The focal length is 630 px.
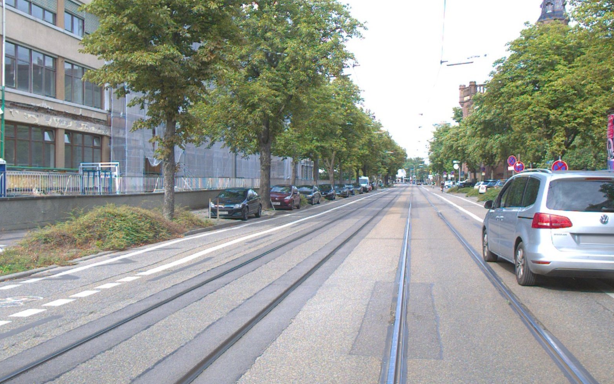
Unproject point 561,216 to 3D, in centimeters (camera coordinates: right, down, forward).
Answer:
(341, 31, 856)

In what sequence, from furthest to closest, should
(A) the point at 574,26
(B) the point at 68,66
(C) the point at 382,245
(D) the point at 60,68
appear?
(B) the point at 68,66 > (D) the point at 60,68 > (A) the point at 574,26 > (C) the point at 382,245

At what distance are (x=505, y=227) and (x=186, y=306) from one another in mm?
5641

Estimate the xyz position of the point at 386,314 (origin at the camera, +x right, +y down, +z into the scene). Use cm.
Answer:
(93, 135, 740)

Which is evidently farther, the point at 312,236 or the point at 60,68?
the point at 60,68

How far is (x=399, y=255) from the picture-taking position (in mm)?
13261

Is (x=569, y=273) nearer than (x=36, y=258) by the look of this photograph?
Yes

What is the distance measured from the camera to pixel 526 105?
37176 millimetres

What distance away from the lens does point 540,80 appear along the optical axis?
37.0 metres

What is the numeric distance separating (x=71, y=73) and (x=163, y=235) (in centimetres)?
2526

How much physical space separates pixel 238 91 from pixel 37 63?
1899 centimetres

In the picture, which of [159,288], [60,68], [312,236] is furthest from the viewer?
[60,68]

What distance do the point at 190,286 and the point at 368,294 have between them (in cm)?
278

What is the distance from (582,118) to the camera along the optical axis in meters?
35.5

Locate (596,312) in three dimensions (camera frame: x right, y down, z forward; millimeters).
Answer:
(3427, 1354, 7593)

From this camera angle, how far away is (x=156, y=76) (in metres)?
19.8

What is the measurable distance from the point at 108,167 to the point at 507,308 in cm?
3312

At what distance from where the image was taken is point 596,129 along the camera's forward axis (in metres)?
35.6

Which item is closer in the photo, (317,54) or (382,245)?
(382,245)

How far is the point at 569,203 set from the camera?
844 centimetres

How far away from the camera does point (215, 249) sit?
1483 centimetres

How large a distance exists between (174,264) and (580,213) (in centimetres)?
748

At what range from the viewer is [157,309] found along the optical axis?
7.69m
